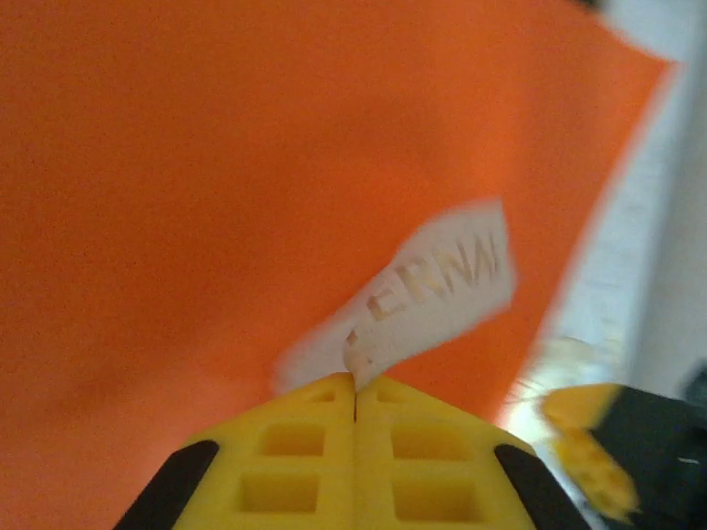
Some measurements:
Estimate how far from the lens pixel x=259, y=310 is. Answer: 0.155 m
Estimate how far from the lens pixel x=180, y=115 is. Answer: 0.123 m
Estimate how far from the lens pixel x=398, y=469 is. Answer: 0.059 m
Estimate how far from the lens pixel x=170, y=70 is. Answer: 0.119 m
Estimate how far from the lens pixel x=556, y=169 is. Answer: 0.267 m
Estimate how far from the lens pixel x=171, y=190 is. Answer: 0.127 m
